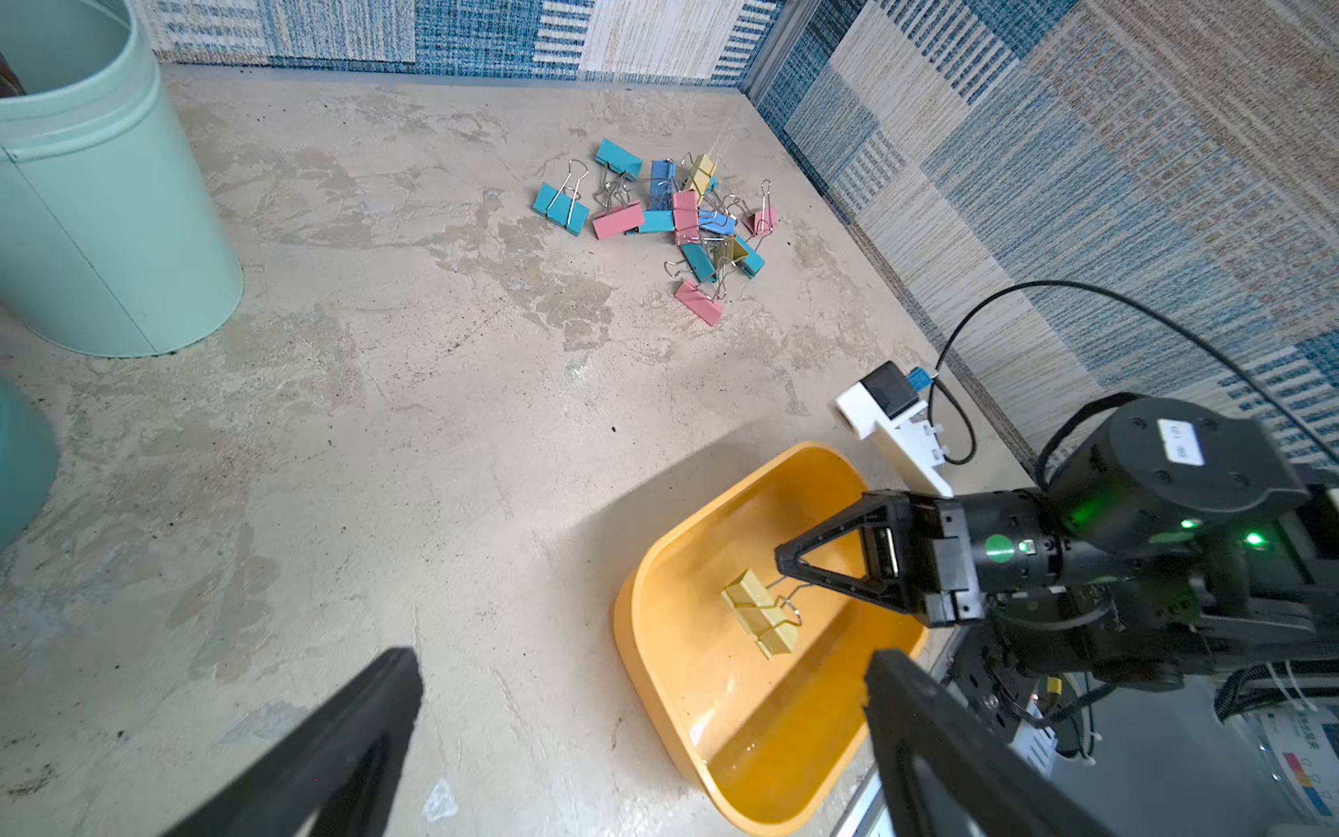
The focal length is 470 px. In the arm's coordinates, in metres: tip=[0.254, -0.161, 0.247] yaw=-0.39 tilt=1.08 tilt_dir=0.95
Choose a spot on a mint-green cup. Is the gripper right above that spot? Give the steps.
Mint-green cup: at (95, 202)
Where the gripper would land: (491, 703)
Offset right in the image ≈ -0.216 m
Offset up in the image ≈ 0.173 m
Image right, in the arm's axes = (cos(yaw), sin(yaw)) = (cos(-0.39), sin(-0.39)) = (0.925, -0.380)
Image up, in the arm's axes = (-sin(yaw), cos(yaw)) = (0.380, 0.925)
Move = offset right × image right + offset up × image up = -0.216 × (0.925, -0.380) + 0.173 × (0.380, 0.925) = (-0.134, 0.242) m
Target = tip + move = (0.254, -0.161) + (-0.134, 0.242) = (0.120, 0.081) m
Distance to move = √((-0.134)² + 0.242²) = 0.277 m
Lined up (within 0.02 m)? 0.277 ≥ 0.02, so no
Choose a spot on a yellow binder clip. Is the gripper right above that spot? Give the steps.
Yellow binder clip: at (761, 621)
Where the gripper would land: (491, 703)
Offset right in the image ≈ 0.169 m
Offset up in the image ≈ 0.047 m
Image right, in the arm's axes = (cos(yaw), sin(yaw)) = (cos(-0.39), sin(-0.39)) = (0.925, -0.380)
Image up, in the arm's axes = (-sin(yaw), cos(yaw)) = (0.380, 0.925)
Move = offset right × image right + offset up × image up = 0.169 × (0.925, -0.380) + 0.047 × (0.380, 0.925) = (0.174, -0.021) m
Target = tip + move = (0.254, -0.161) + (0.174, -0.021) = (0.428, -0.182) m
Distance to move = √(0.174² + (-0.021)²) = 0.175 m
Lined up (within 0.02 m)? 0.175 ≥ 0.02, so no
